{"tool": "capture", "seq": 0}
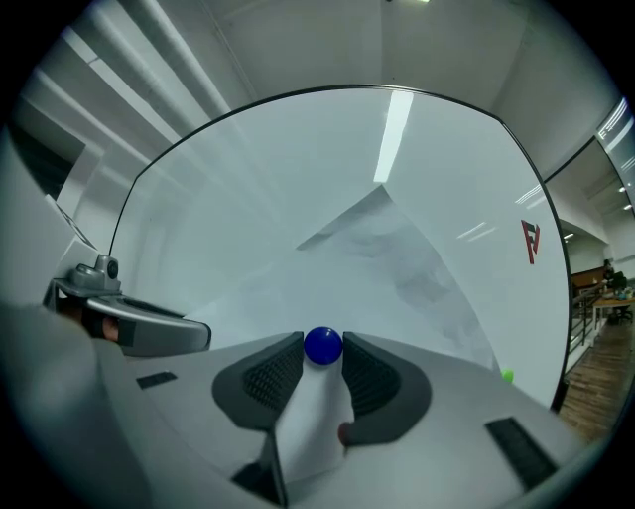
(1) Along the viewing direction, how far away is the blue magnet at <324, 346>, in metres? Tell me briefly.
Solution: 0.104 metres from the camera.
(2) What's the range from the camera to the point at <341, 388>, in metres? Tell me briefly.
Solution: Estimated at 0.096 metres.
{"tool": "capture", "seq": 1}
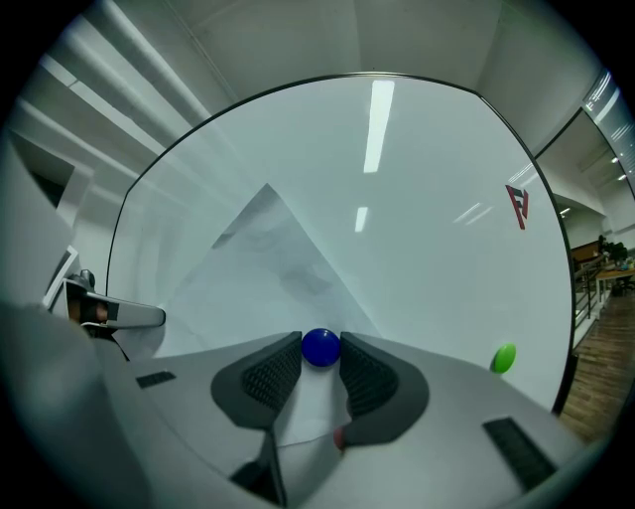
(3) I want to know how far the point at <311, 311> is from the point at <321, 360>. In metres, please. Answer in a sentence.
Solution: They're about 0.040 metres apart.
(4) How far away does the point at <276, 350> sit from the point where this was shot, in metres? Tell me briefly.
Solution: Depth: 0.073 metres.
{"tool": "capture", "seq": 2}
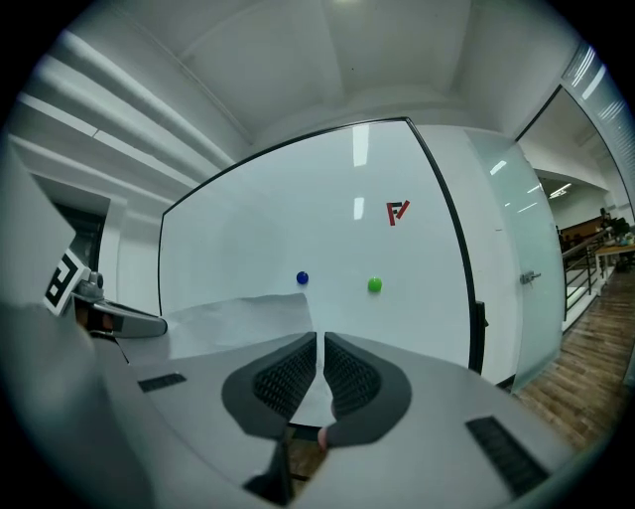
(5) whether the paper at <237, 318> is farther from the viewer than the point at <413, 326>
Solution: Yes.
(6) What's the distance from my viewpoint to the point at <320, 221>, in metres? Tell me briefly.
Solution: Estimated at 0.366 metres.
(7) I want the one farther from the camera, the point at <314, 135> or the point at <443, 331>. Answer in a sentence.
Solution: The point at <314, 135> lies farther out.
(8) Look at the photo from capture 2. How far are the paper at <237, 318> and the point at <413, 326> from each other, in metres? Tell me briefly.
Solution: Roughly 0.453 metres in a straight line.
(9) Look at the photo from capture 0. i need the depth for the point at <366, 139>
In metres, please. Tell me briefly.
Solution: Estimated at 0.152 metres.
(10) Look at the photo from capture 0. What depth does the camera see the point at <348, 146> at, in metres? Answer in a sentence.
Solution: It's roughly 0.153 metres from the lens.
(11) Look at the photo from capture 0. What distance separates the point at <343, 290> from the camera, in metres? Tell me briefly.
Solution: 0.115 metres from the camera.
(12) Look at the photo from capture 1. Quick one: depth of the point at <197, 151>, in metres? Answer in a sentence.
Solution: Its depth is about 0.202 metres.
